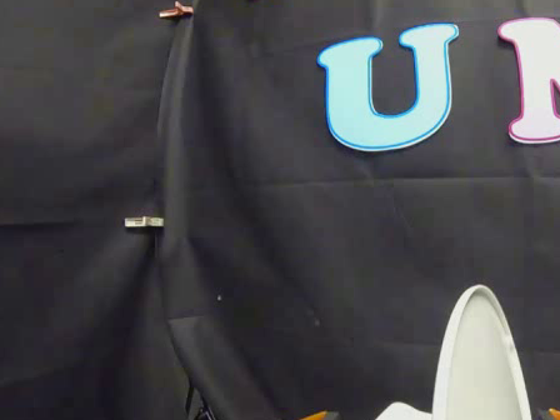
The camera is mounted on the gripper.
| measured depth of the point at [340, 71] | 86.3 cm |
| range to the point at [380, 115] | 80.3 cm |
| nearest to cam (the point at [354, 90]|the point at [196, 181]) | the point at [354, 90] |
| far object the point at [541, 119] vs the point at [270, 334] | the point at [270, 334] |
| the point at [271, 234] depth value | 93.5 cm |
